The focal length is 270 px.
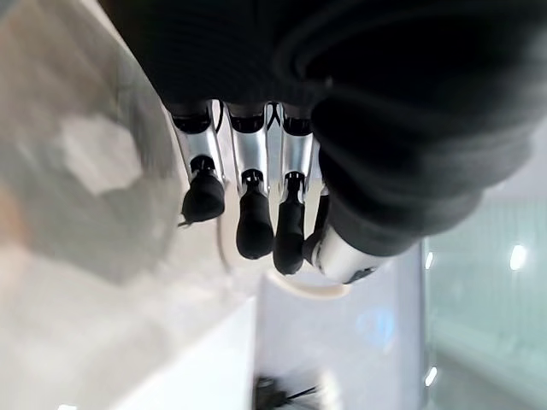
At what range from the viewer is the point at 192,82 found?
2.58 inches

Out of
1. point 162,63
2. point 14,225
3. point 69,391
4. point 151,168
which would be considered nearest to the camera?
point 162,63

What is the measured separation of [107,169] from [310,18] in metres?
0.109

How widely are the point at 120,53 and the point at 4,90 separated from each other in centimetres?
5.5

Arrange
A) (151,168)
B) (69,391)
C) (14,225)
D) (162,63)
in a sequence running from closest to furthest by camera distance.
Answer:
(162,63) → (14,225) → (69,391) → (151,168)

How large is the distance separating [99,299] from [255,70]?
11.6 cm

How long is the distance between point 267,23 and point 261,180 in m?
0.109

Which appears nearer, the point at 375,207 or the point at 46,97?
the point at 375,207

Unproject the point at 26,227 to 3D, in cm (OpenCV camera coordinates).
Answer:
(-8.0, 0.2, 8.5)

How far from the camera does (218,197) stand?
0.419 ft

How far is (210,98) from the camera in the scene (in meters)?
0.072

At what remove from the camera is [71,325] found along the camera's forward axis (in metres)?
0.106

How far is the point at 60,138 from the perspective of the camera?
94mm

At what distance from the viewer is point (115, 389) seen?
0.433 feet

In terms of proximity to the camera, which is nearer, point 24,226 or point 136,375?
point 24,226

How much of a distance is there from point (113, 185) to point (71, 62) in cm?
4.8

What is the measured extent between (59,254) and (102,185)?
33mm

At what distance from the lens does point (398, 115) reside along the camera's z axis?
0.156 feet

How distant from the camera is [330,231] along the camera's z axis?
0.321 ft

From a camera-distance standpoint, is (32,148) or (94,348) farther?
(94,348)

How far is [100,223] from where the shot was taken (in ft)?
0.379

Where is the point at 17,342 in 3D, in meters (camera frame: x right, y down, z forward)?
(-0.086, 0.040, 0.087)

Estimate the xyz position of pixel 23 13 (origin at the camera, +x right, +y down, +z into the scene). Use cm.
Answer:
(-7.8, -6.3, 7.9)
